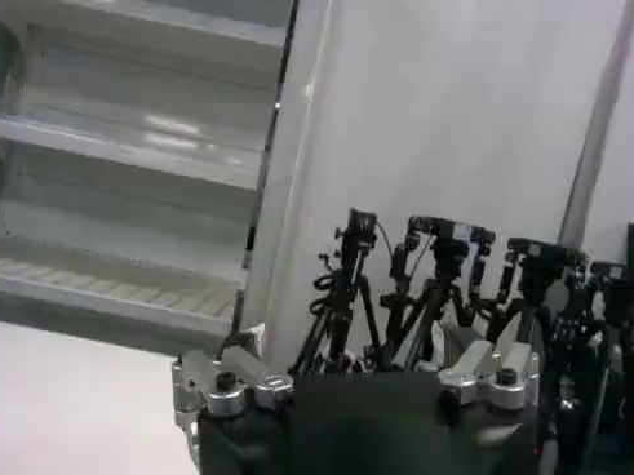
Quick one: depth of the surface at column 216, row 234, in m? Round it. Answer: 1.4 m
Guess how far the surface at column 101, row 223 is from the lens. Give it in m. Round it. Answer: 1.4 m
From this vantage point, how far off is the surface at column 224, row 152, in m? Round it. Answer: 1.4 m
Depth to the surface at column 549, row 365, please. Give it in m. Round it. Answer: 1.2 m
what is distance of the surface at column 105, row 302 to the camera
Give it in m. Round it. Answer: 1.1 m
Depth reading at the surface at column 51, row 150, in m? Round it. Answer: 1.4 m
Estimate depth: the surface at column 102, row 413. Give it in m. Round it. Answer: 0.5 m
